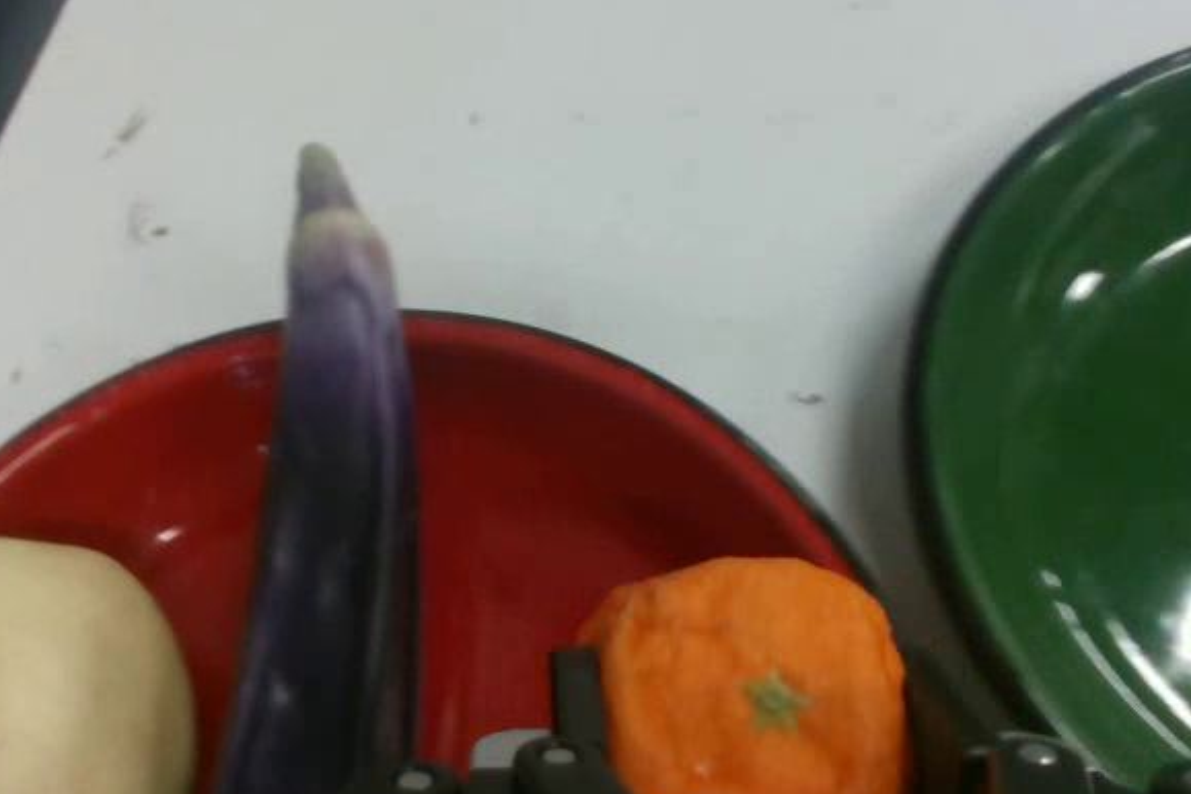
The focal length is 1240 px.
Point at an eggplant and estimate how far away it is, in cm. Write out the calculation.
Pixel: (332, 657)
Opposite edges: (259, 554), (416, 577)
Apparent span = √((416 - 259)² + (577 - 554)²) = 159 px
Actual span ≈ 3.2 cm
Depth = focal length × actual span / apparent span = 1240 × 3.2 / 159 = 25.0 cm
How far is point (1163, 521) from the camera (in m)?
0.27
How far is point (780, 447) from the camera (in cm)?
29.9
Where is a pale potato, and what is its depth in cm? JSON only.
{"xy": [38, 753], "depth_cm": 23.0}
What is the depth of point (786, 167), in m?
0.33
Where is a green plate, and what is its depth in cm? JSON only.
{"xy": [1054, 352], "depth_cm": 28.7}
